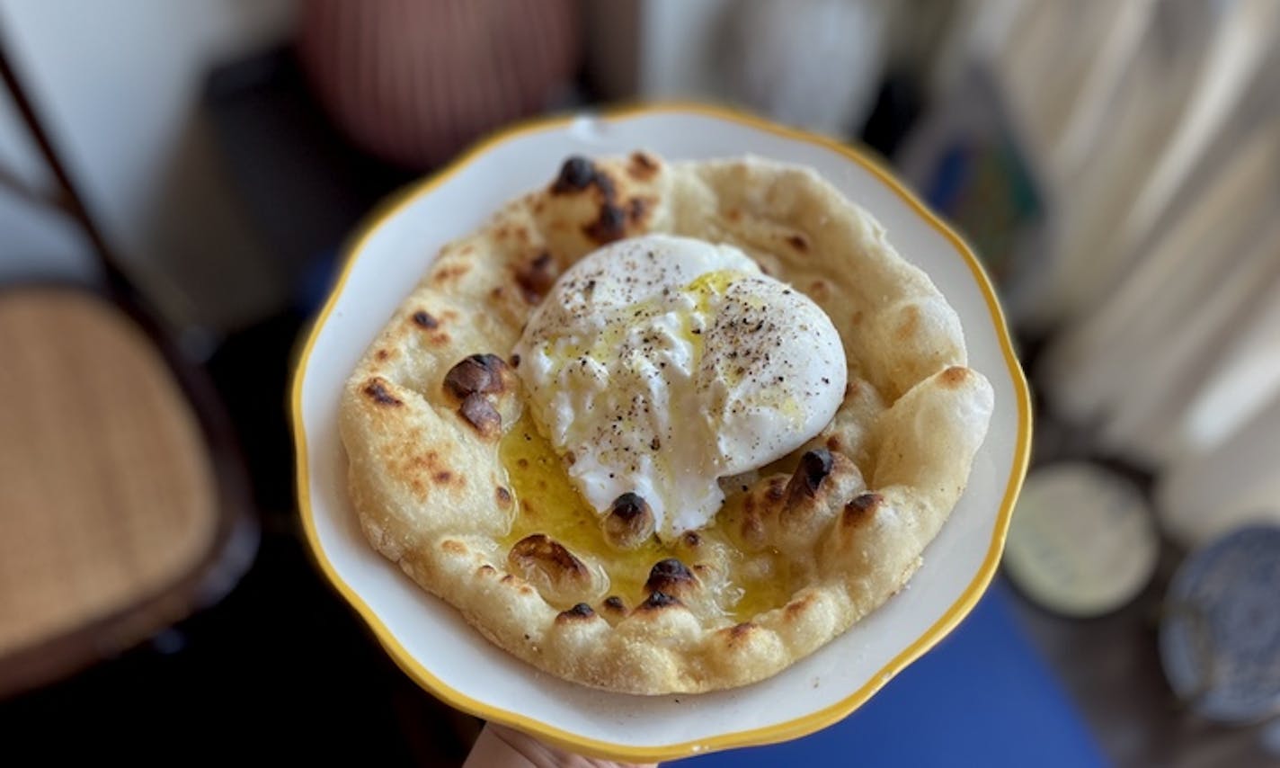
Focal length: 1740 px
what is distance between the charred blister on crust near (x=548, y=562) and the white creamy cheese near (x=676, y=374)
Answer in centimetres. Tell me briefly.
About 8.0 centimetres, straight-line.
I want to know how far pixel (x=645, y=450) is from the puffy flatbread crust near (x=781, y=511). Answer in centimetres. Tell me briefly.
Best guess: 5.1 centimetres.
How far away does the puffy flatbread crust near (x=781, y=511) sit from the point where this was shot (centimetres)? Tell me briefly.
About 58.7 centimetres from the camera.
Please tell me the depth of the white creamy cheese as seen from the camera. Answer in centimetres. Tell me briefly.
Looks like 60.4 centimetres.
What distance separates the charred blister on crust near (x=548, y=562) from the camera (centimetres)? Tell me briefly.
Depth: 58.3 centimetres.
